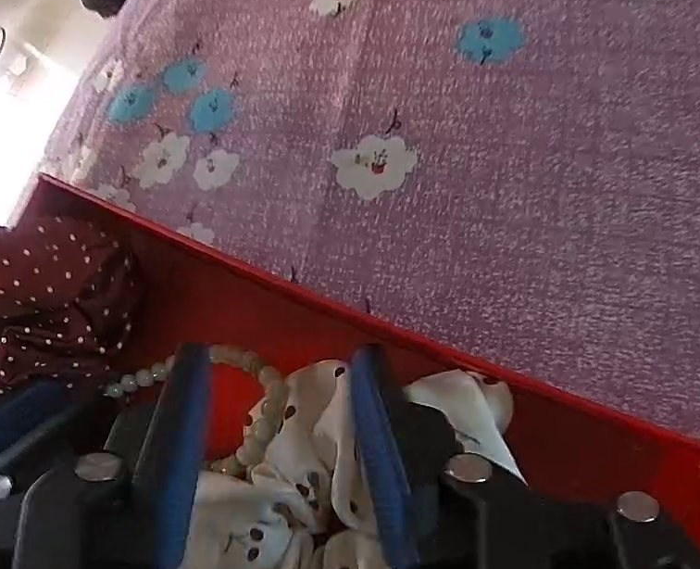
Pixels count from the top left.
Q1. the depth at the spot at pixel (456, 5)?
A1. 0.183 m

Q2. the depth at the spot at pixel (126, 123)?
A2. 0.219 m

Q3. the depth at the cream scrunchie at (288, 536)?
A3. 0.128 m

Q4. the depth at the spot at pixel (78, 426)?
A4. 0.135 m

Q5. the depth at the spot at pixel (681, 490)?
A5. 0.119 m

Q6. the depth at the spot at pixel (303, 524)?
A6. 0.130 m

